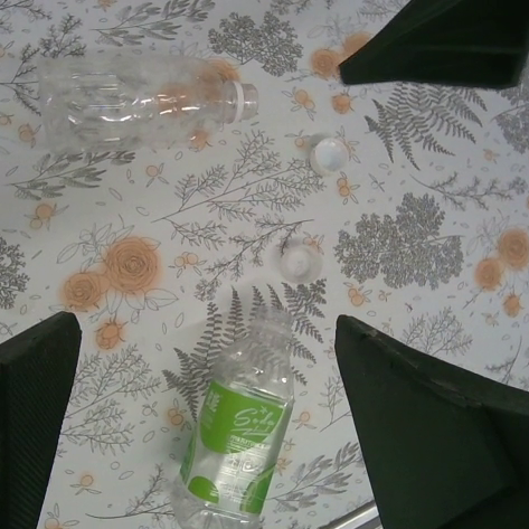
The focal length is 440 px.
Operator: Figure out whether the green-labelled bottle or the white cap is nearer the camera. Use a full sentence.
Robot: Weighing the white cap against the green-labelled bottle for camera distance, the nearer is the green-labelled bottle.
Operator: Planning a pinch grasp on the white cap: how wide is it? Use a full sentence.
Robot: In reality, the white cap is 1.4 inches wide.
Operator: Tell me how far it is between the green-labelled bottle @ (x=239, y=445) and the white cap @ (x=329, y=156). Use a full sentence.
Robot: The distance from the green-labelled bottle to the white cap is 9.7 inches.
